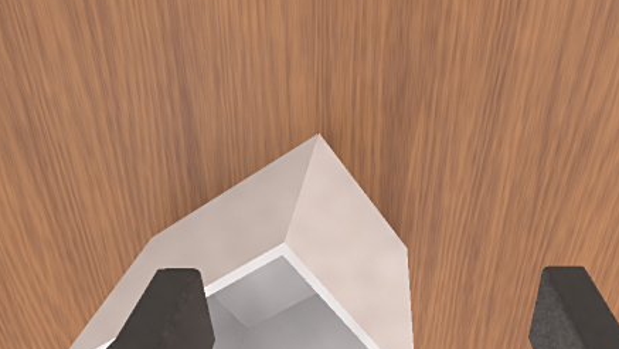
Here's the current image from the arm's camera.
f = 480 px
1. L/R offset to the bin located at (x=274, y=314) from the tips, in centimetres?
Estimate: 5.0 cm left.
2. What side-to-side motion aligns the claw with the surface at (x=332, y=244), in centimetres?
1.3 cm left or so.
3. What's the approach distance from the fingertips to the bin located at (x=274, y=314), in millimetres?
Looks like 104 mm.
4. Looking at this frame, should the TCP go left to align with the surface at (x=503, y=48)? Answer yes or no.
no
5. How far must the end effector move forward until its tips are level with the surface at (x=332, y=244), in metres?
0.051 m.
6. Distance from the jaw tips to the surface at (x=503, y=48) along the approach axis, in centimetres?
Looks like 10.6 cm.
